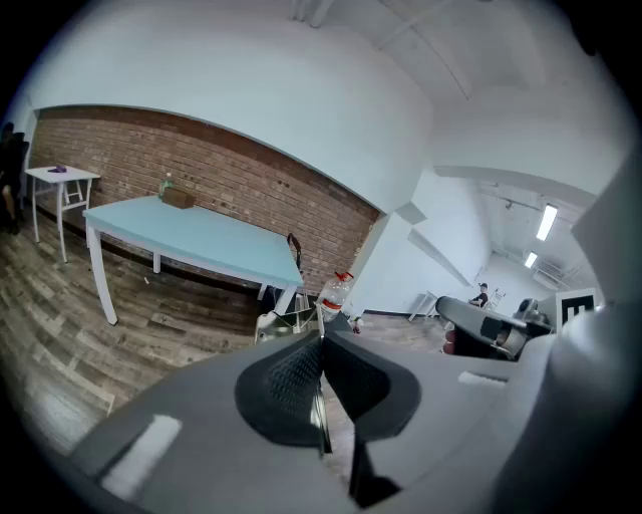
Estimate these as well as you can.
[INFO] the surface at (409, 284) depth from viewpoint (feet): 7.8
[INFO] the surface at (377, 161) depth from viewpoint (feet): 4.1
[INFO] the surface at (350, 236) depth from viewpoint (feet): 5.3
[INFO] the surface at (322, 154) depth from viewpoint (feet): 3.6
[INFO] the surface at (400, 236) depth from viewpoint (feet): 5.3
